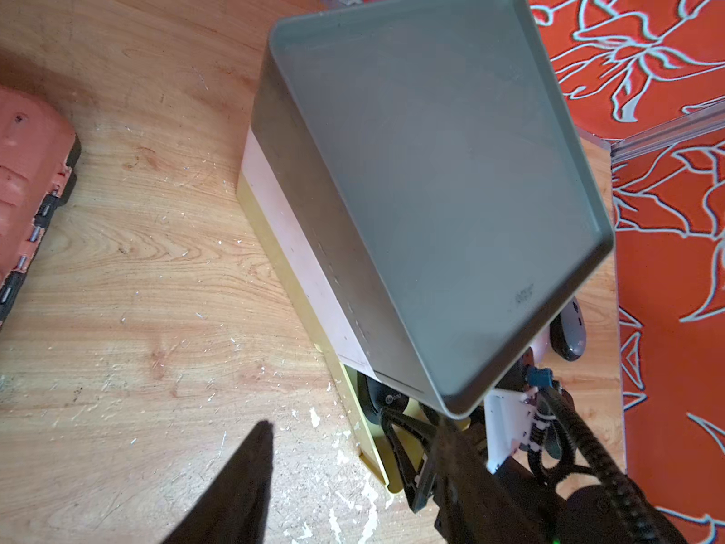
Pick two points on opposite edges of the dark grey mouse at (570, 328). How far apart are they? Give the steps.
Actual span ≈ 6.0 cm
Opposite edges: (549, 334), (584, 326)
Span in the image = √((584 − 549)² + (334 − 326)²) = 36 px
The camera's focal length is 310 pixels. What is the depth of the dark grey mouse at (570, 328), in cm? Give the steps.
Distance from the camera = focal length × actual span / span in the image = 310 × 6.0 / 36 = 51.7 cm
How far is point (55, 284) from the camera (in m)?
0.26
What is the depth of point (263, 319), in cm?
32.6
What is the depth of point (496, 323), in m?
0.18
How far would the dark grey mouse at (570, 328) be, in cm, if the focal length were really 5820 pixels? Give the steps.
Distance from the camera = focal length × actual span / span in the image = 5820 × 6.0 / 36 = 970.0 cm
